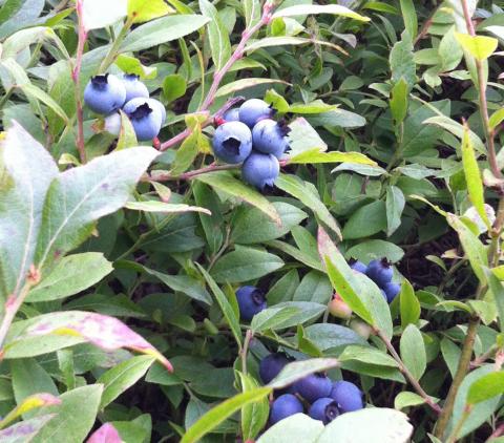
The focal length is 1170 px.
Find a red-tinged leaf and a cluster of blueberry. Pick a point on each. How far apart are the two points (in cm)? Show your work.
Red-tinged leaf: pixel (96, 332), depth ≈ 21.6 cm
Cluster of blueberry: pixel (310, 394), depth ≈ 30.2 cm
Difference across the image ≈ 5.0 cm
Depth difference = 30.2 - 21.6 = 8.6 cm
Total distance = sqrt(difference across the image^2 + depth difference^2) = sqrt(5.0^2 + 8.6^2) = 9.9 cm
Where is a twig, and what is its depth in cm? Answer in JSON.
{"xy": [408, 374], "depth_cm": 30.7}
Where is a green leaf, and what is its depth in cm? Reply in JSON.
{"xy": [87, 199], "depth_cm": 22.9}
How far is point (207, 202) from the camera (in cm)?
32.2
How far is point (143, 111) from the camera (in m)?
0.295
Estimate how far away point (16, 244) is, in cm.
22.6
